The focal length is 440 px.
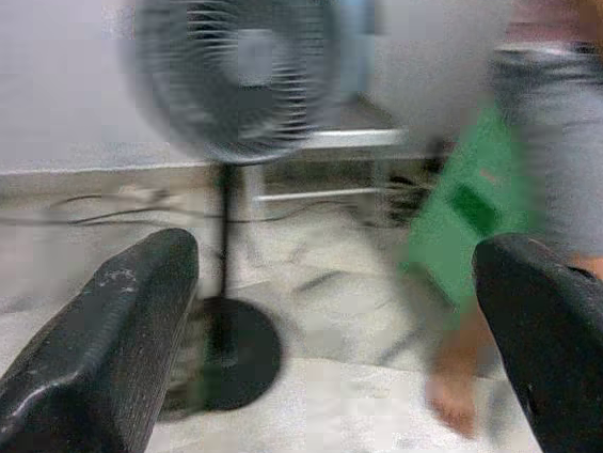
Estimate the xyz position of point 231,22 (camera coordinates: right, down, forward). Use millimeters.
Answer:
(-75, -216, 463)

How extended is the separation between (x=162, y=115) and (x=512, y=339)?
1.481ft

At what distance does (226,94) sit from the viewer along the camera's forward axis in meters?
0.491

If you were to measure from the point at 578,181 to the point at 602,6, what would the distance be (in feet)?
0.852

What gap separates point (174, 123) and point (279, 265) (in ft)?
2.306

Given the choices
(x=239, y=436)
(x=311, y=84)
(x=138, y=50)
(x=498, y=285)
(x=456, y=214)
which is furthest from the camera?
(x=456, y=214)

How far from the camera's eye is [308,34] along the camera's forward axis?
0.497 m

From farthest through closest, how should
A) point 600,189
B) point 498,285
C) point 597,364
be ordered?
point 600,189, point 498,285, point 597,364

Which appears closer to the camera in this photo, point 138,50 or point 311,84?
point 138,50

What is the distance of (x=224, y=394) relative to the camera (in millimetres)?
841

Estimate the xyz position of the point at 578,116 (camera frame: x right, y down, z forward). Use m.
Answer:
(0.425, -0.168, 0.655)

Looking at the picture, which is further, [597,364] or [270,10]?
[270,10]

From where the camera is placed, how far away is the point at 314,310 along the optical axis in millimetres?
1040

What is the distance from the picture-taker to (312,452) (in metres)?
0.800

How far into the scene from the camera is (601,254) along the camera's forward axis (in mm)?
612

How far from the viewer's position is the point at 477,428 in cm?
87.4

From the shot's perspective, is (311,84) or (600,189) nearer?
(311,84)

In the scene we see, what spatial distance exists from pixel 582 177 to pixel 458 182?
0.356m

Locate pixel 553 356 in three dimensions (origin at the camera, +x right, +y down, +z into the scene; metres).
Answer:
(0.042, 0.022, 0.071)

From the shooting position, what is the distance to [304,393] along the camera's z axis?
0.878 meters

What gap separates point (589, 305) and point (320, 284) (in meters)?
1.051

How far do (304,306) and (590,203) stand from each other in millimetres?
633

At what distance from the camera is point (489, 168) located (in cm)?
91.1
